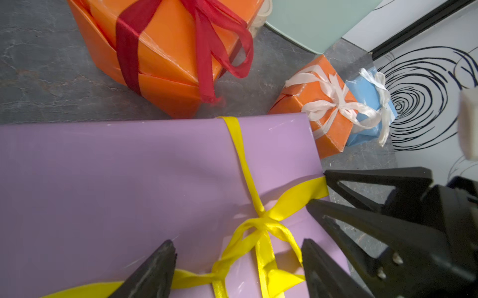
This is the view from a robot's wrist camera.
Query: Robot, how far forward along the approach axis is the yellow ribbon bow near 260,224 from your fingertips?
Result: 0.02 m
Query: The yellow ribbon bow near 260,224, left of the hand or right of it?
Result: right
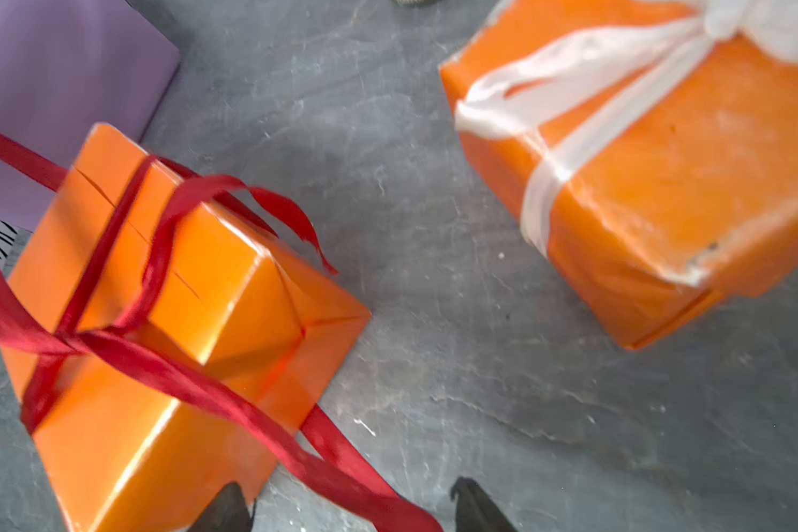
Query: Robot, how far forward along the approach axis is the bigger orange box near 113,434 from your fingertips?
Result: 0.05 m
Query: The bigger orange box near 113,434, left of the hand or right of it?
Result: left
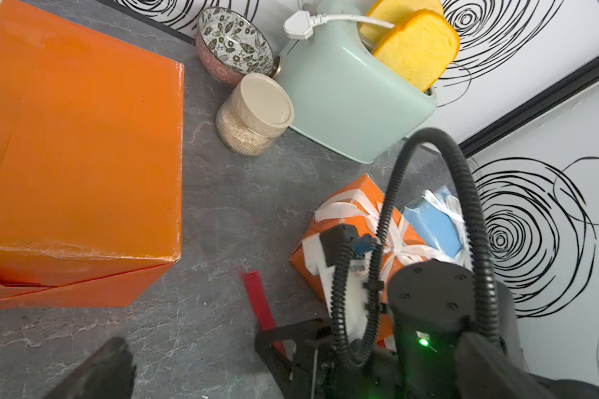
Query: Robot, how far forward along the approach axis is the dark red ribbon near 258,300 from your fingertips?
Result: 0.20 m
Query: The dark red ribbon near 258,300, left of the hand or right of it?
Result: left
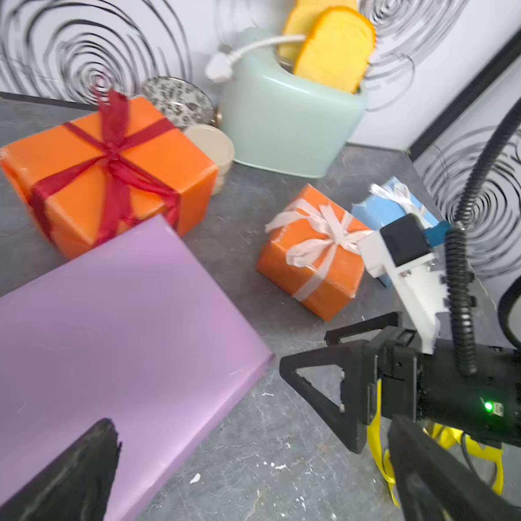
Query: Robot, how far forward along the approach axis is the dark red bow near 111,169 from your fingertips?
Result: 0.25 m
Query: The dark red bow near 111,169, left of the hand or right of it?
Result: left
